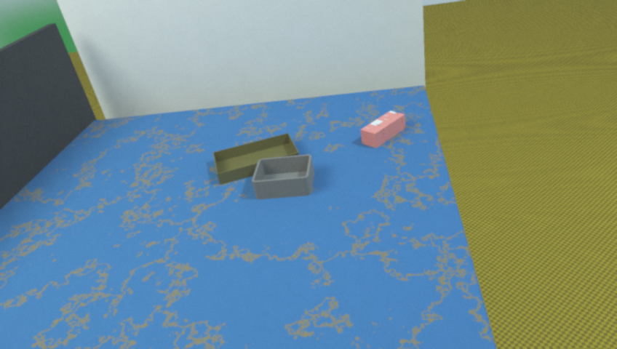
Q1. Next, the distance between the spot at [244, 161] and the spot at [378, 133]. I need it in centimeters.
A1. 29.5

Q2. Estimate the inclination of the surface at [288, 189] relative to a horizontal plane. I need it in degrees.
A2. 90

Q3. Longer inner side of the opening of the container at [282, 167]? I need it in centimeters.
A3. 9.9

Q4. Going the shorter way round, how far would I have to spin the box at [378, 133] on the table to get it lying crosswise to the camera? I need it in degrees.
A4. 44

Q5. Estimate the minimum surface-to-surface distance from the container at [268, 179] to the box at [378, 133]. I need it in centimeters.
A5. 13.9

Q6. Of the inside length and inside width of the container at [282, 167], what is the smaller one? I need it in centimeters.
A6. 7.7

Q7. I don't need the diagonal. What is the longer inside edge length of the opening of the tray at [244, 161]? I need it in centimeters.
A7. 16.8

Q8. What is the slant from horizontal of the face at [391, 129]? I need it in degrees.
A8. 90

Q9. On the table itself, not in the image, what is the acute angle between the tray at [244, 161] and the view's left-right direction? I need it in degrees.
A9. 15

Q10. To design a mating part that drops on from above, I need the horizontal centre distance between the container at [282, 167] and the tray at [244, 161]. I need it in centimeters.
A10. 12.3

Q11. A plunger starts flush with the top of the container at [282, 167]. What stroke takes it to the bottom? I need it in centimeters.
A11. 3.6

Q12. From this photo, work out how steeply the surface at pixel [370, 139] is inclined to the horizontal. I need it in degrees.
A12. 90

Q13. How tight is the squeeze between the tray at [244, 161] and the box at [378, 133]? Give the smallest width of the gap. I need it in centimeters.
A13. 14.1

